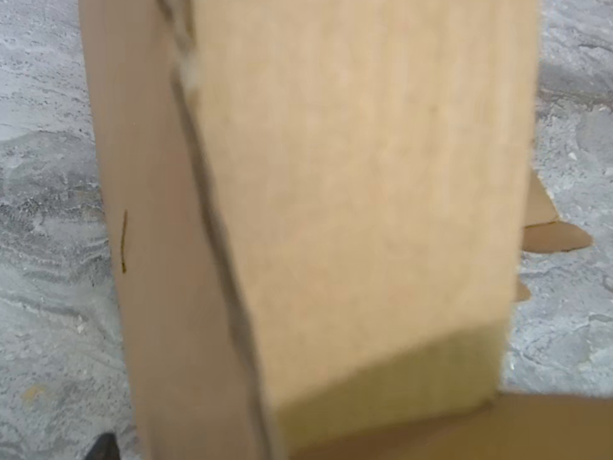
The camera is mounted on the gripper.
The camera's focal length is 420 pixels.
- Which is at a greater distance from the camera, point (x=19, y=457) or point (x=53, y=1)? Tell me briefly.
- The farther one is point (x=53, y=1).
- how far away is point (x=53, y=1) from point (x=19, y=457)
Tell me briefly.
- About 0.228 meters.
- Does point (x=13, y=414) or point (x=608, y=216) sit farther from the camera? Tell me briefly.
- My answer is point (x=608, y=216).
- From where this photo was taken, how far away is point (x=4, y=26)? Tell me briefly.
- 0.204 meters from the camera.
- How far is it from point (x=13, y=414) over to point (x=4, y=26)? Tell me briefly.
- I'd say 0.193 meters.
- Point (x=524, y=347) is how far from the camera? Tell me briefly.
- It's about 0.245 meters away.
